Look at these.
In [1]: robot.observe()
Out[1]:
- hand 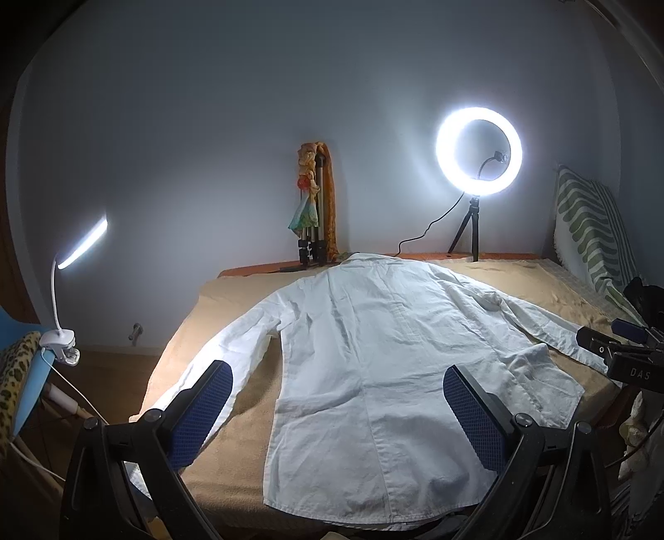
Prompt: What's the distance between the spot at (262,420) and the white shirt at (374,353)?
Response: Approximately 0.192m

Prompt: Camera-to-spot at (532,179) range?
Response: Approximately 0.684m

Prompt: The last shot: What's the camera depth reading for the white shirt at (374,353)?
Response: Approximately 0.378m

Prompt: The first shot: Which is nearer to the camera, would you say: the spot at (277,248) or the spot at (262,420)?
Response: The spot at (262,420)

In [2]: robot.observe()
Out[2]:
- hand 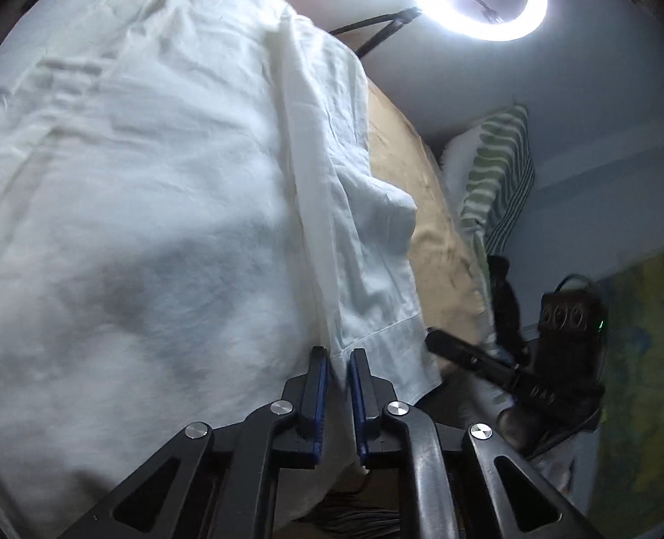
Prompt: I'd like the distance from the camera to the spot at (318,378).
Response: Approximately 0.095m

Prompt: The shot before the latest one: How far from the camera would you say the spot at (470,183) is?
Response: Approximately 0.615m

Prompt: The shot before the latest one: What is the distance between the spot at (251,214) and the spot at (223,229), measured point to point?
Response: Approximately 0.101m

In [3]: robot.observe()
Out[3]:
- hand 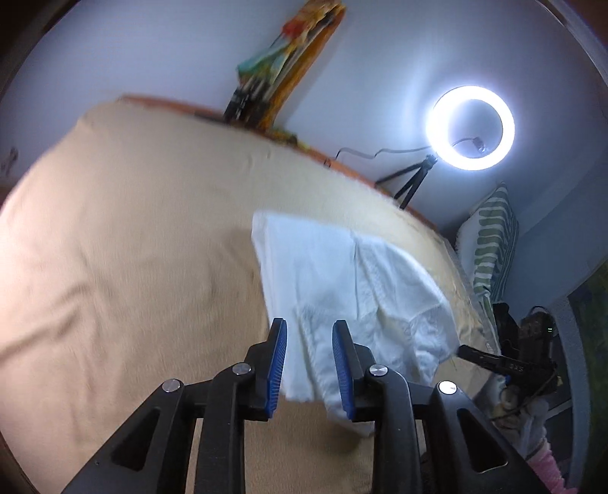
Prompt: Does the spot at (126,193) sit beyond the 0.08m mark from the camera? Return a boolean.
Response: True

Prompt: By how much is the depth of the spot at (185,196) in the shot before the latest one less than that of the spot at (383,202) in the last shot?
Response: 0.493m

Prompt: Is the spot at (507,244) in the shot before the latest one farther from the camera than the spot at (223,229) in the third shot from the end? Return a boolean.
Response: True

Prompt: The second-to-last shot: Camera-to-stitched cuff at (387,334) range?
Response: Approximately 0.166m

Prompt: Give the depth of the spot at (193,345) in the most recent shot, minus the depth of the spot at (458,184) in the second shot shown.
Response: -0.592m

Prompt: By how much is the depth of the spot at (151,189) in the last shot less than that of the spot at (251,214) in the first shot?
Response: 0.476m

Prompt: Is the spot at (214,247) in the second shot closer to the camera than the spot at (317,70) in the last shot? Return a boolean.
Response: True

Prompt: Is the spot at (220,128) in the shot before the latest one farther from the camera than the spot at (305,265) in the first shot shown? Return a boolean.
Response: False

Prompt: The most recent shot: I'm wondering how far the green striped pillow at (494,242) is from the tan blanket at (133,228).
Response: Approximately 1.139m

